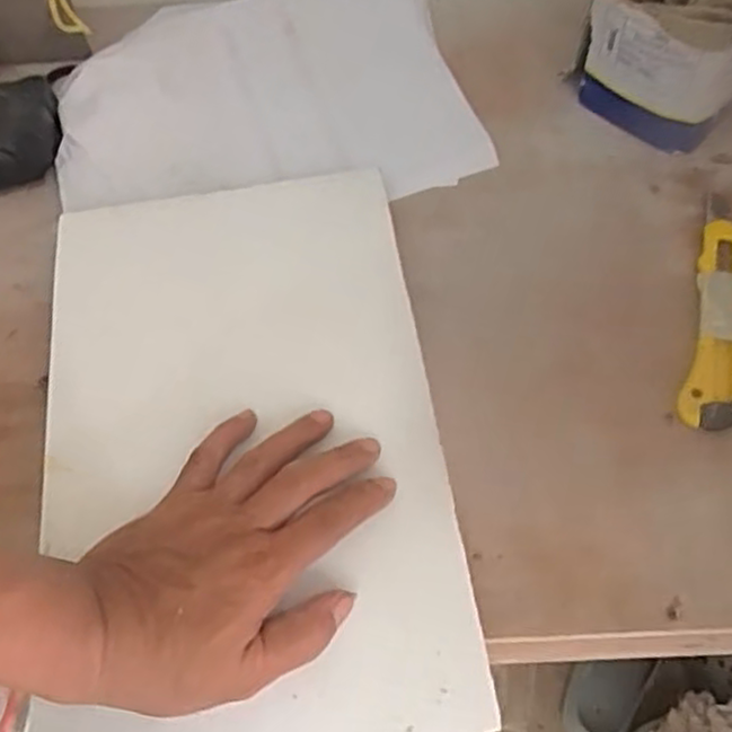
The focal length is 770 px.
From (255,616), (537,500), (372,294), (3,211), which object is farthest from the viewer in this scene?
(3,211)

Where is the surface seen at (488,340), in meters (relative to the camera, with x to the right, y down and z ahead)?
(0.074, -0.016, 0.464)

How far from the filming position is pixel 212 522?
1.218 ft

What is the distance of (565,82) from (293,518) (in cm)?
37.7

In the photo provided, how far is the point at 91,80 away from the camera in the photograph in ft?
1.775

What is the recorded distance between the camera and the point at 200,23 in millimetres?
571

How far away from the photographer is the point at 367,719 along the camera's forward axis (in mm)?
360

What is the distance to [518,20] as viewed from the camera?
58.8 centimetres

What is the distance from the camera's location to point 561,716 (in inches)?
41.69

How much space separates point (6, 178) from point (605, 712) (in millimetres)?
961

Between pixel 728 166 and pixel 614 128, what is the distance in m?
0.082

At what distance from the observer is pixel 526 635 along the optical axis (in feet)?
1.303

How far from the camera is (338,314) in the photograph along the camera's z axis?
1.525ft

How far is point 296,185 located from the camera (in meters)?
0.508

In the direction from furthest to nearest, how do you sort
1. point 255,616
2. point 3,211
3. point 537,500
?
1. point 3,211
2. point 537,500
3. point 255,616

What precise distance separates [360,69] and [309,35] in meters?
0.052

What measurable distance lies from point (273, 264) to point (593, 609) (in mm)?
268

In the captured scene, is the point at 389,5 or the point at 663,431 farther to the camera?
the point at 389,5

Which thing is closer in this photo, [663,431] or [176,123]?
[663,431]

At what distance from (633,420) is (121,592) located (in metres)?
0.284

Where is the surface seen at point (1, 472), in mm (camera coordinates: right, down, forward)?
(-206, 59, 443)

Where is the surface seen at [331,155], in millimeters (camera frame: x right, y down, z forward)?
(-24, -145, 523)

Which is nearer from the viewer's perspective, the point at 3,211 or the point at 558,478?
the point at 558,478
